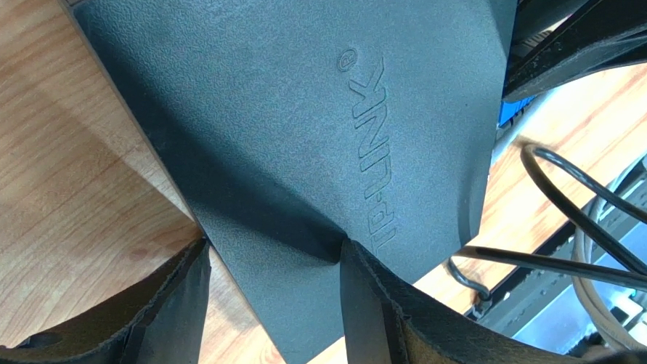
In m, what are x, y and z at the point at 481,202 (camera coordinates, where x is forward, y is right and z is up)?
(0.196, 0.063, -0.008)

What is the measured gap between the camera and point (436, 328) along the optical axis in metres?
0.082

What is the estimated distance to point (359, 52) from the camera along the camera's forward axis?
0.105 m

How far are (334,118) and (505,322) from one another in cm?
38.8

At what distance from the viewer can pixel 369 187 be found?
14.0 centimetres

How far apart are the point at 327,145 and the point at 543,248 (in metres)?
0.323

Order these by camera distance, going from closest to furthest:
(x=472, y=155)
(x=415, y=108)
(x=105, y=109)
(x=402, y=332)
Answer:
1. (x=402, y=332)
2. (x=105, y=109)
3. (x=415, y=108)
4. (x=472, y=155)

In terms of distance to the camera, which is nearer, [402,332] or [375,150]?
[402,332]

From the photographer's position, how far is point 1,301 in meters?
0.113

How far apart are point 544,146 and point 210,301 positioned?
0.197m

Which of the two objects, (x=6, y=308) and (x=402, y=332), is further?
(x=6, y=308)

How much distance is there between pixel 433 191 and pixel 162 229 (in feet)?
0.297

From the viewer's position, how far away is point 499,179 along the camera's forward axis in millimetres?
255

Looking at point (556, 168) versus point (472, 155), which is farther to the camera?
point (556, 168)

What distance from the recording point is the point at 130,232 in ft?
0.414

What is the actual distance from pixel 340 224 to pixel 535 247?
0.913ft

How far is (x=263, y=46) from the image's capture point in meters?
0.089

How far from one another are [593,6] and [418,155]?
5.7cm

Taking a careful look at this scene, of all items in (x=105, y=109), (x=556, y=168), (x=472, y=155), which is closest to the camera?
(x=105, y=109)

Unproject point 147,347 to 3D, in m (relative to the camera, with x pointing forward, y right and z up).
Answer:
(0.076, -0.029, -0.028)

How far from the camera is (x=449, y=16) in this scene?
0.379 ft

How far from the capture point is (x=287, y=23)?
89 mm

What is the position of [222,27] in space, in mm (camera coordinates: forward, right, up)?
(81, -18, 27)
